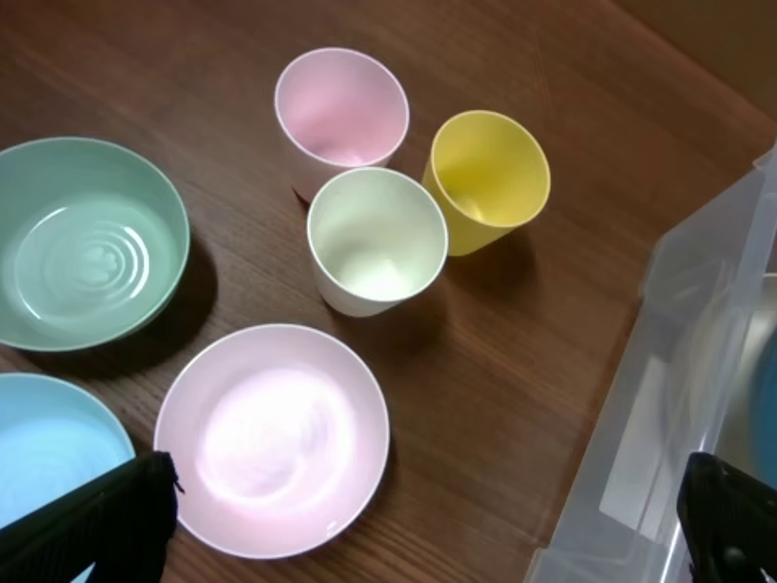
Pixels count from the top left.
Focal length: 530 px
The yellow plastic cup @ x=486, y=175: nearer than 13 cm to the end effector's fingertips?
No.

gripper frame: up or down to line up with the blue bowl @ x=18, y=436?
Down.

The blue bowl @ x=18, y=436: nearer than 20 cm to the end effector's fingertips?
No.

